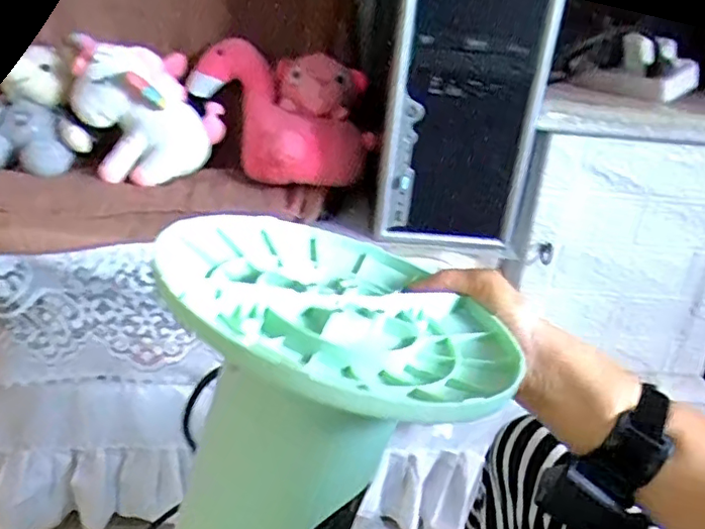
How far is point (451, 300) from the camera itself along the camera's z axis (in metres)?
0.421

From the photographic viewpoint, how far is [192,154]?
2.783ft

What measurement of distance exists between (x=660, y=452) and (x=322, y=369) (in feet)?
0.771

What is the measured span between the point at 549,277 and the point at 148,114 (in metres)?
0.628

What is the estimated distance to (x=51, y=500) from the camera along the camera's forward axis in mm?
892

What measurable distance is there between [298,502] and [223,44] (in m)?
0.674

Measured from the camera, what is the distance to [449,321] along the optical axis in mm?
411

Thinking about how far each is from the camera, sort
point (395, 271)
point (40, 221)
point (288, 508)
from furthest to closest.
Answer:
1. point (40, 221)
2. point (395, 271)
3. point (288, 508)

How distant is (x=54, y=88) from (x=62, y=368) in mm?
384

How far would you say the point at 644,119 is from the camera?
77.3 centimetres

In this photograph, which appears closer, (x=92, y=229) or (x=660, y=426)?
(x=660, y=426)

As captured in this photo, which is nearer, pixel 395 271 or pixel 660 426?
pixel 660 426

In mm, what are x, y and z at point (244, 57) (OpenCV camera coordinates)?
(-153, -296, 832)

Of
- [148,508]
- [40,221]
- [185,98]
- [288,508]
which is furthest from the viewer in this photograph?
[148,508]

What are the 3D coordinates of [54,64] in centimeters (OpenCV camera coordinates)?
(-40.9, -27.4, 79.9)

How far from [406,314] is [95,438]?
0.686m

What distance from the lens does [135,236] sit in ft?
2.371

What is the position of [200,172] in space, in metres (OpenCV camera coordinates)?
(-0.226, -0.138, 0.869)

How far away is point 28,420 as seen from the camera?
2.785 feet

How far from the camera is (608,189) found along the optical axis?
33.34 inches

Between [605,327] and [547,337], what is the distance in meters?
0.605

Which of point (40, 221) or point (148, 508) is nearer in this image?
point (40, 221)

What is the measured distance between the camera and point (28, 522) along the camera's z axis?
0.889m
